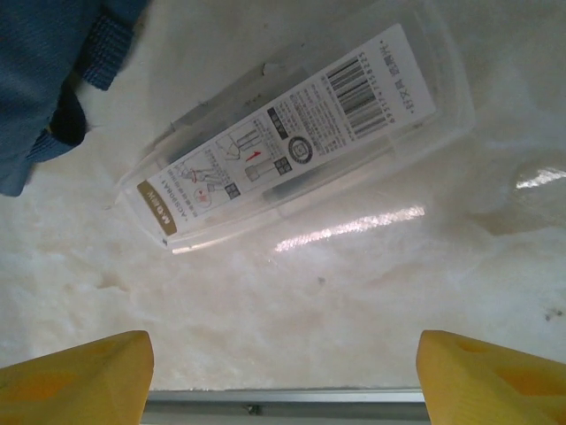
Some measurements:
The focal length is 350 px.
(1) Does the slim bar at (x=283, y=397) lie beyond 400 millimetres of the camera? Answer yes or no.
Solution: No.
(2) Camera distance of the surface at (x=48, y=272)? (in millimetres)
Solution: 225 millimetres.
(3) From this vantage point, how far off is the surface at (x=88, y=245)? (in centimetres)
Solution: 19.7 centimetres.
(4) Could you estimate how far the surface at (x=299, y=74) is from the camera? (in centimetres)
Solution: 10.1 centimetres.
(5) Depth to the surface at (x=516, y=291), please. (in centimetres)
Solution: 11.9 centimetres.
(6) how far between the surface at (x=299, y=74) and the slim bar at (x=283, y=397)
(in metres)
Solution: 0.164 metres.
